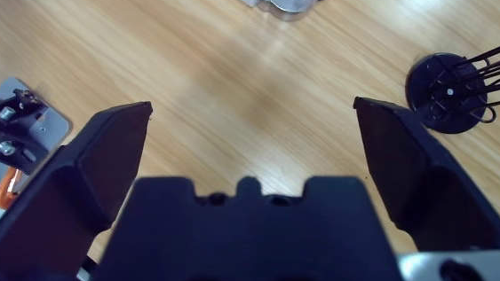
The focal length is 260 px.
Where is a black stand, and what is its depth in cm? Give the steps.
Pixel: (448, 87)
Opposite edges: (464, 57), (477, 122)
Apparent size = √((477 − 464)² + (122 − 57)²) = 66 px
Physical size ≈ 9.0 cm
Distance = focal length × physical size ÷ apparent size = 260 × 9.0 ÷ 66 = 35.5 cm
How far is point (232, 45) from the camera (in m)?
0.36
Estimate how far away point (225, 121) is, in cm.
34.8
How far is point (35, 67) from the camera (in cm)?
34.9
